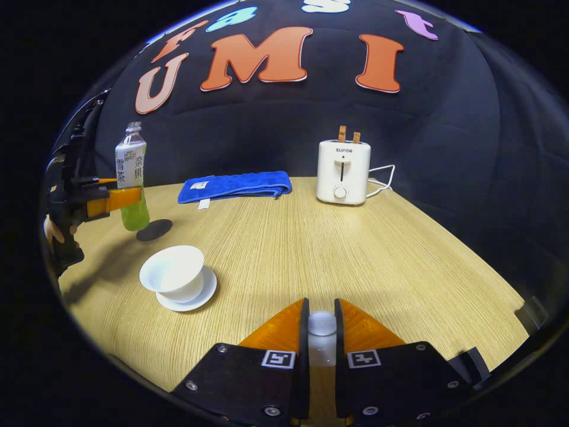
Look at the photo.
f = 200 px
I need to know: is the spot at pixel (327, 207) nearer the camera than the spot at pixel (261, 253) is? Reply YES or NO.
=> NO.
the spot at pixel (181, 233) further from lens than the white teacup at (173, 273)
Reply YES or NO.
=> YES.
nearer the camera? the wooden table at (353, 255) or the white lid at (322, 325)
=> In the comparison between the wooden table at (353, 255) and the white lid at (322, 325), the closer to the camera is the white lid.
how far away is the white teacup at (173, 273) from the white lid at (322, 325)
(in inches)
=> In the real scene, the white lid at (322, 325) and the white teacup at (173, 273) are separated by 6.7 inches, point to point.
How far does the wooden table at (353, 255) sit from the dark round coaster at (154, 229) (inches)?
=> The distance of the dark round coaster at (154, 229) from the wooden table at (353, 255) is about 15.4 inches.
